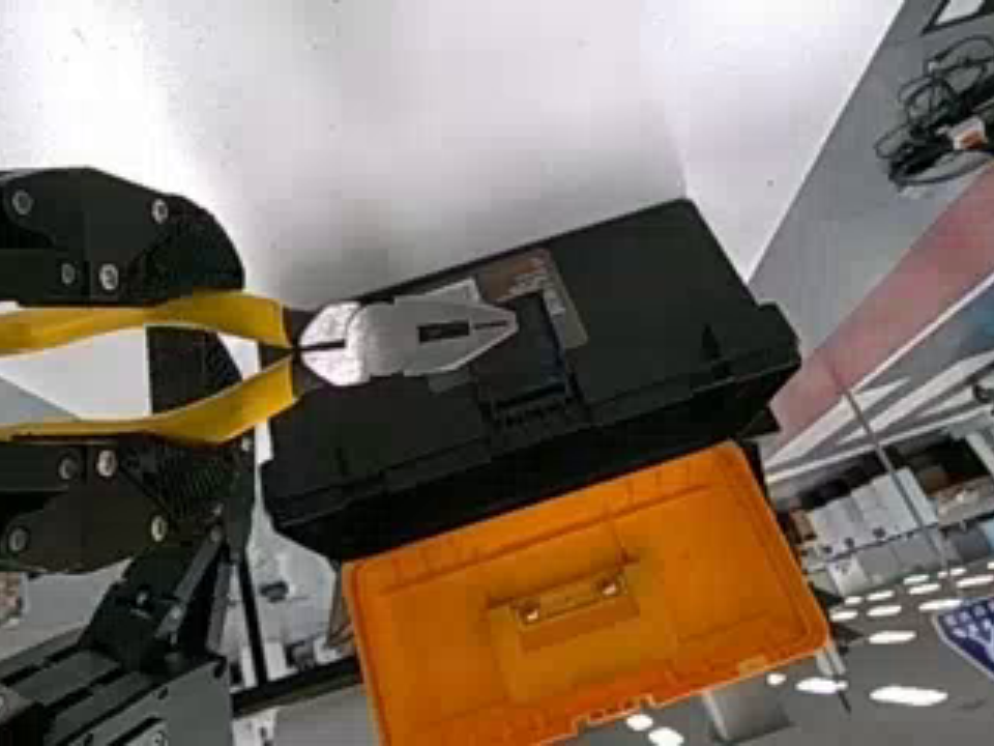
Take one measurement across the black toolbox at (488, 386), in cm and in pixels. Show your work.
True size ~ 32.6 cm
Edge pixels: (275, 454), (755, 303)
Size in pixels = sqrt((755 - 275)**2 + (454 - 303)**2) = 503 px
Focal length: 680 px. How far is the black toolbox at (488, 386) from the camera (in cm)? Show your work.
Depth = focal length * true size / size in pixels = 680 * 32.6 / 503 = 44.1 cm
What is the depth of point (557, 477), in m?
0.571
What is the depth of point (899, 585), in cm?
818.9
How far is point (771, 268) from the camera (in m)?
2.543
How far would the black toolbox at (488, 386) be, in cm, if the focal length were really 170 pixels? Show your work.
Depth = focal length * true size / size in pixels = 170 * 32.6 / 503 = 11.0 cm
